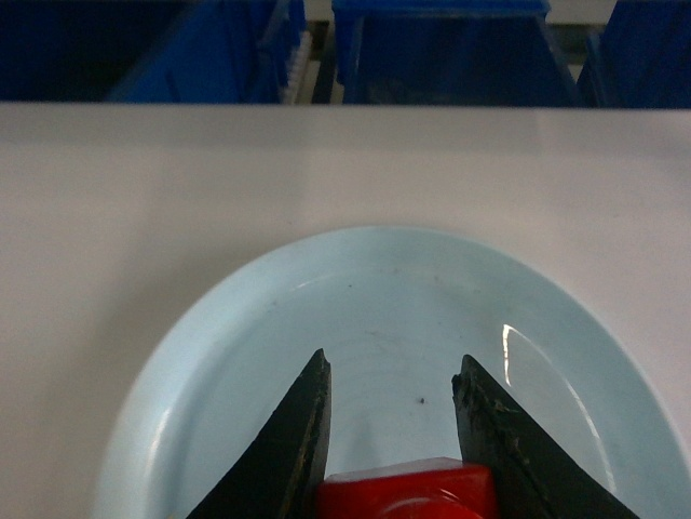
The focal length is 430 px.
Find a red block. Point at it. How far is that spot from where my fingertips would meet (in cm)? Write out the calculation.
Where the fingertips would meet: pixel (390, 365), depth: about 10.1 cm
Red block: pixel (409, 493), depth: about 7.0 cm
Forward = object depth - fingertip depth = 7.0 - 10.1 = -3.1 cm
Right of the fingertips: about 0.0 cm
Down from the fingertips: about 1.4 cm
Straight-line distance = sqrt(forward^2 + right^2 + down^2) = sqrt((-3.1)^2 + 0.0^2 + 1.4^2) = 3.4 cm
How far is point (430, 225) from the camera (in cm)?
21.0
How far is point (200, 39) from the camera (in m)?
0.502
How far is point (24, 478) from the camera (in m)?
0.159
